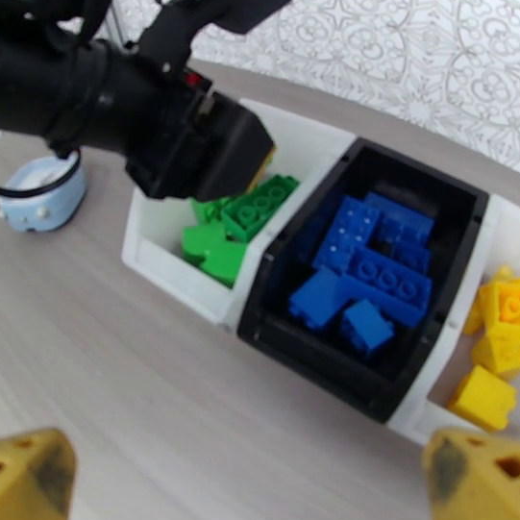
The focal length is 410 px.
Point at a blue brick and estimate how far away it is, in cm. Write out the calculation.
Pixel: (355, 223)
Endpoints: (332, 269), (364, 203)
Apparent size = √((364 − 332)² + (269 − 203)²) = 73 px
Real size ≈ 5.9 cm
Distance from the camera = focal length × real size / apparent size = 410 × 5.9 / 73 = 33.1 cm
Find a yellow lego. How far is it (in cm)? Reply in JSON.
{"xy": [482, 399], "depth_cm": 22.3}
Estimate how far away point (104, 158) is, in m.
0.459
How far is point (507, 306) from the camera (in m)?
0.225
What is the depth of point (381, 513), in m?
0.217
